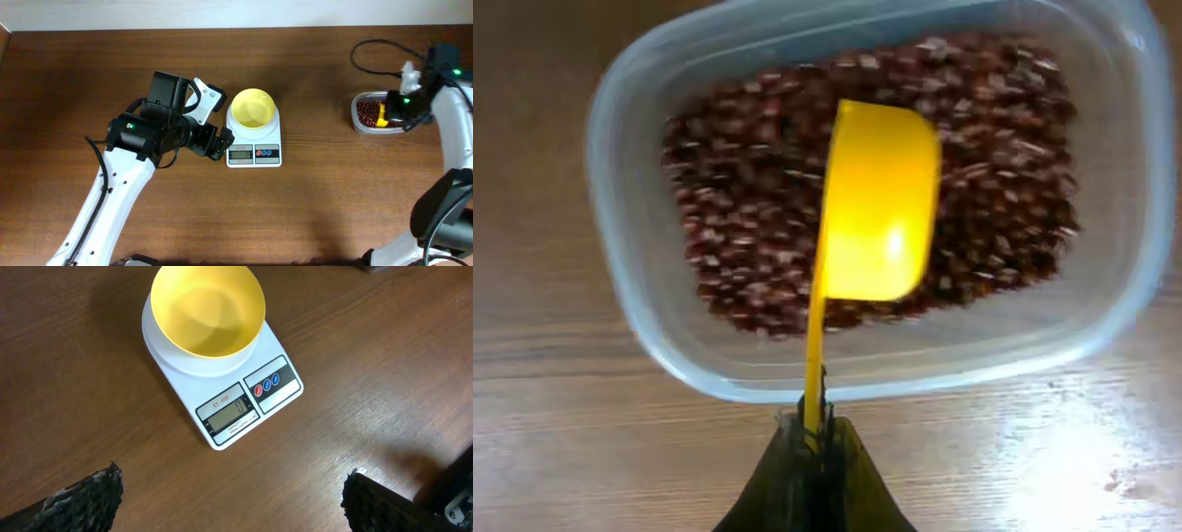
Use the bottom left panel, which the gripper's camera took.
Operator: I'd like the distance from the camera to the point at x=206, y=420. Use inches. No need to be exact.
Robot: approx. 12 in
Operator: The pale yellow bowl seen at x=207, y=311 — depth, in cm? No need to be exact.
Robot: approx. 29 cm
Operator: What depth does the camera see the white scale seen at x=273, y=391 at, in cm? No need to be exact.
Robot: approx. 32 cm
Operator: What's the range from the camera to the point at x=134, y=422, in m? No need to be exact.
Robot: approx. 0.30 m
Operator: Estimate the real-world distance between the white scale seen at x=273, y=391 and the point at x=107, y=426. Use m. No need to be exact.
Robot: approx. 0.21 m
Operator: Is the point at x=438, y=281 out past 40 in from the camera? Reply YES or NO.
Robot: NO
